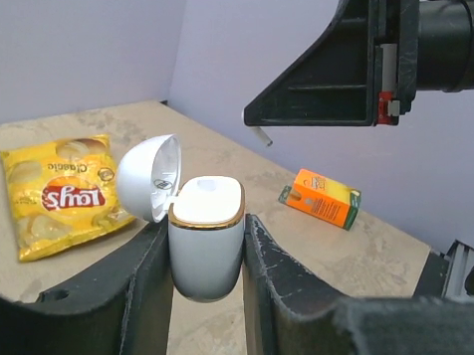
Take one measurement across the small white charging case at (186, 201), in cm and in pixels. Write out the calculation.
Real size ≈ 4.9 cm
Edge pixels: (146, 140), (236, 278)
Size in the image = √((236 - 146)² + (278 - 140)²) = 165 px
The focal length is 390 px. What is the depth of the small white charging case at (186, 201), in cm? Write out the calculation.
Distance = focal length · real size / size in the image = 390 · 4.9 / 165 = 11.6 cm
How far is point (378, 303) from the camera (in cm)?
3.5
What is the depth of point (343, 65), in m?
0.242
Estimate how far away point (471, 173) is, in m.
0.663
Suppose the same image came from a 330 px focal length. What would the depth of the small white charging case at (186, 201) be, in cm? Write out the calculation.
Distance = focal length · real size / size in the image = 330 · 4.9 / 165 = 9.8 cm
